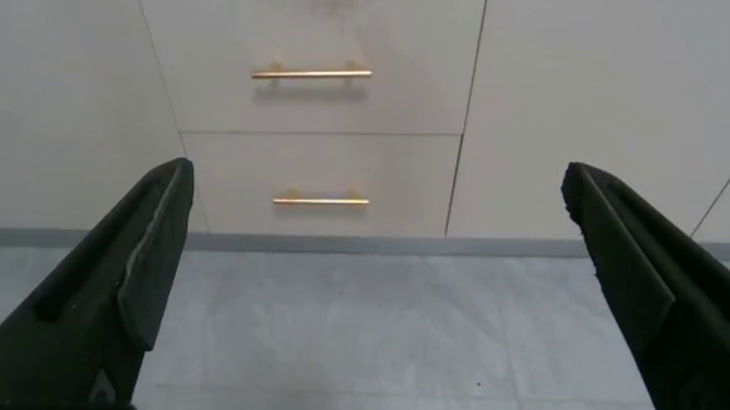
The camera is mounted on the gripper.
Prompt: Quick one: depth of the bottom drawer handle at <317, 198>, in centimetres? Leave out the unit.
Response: 84.1

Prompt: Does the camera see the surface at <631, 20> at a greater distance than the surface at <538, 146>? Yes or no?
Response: No

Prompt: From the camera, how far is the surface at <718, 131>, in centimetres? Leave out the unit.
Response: 76.2

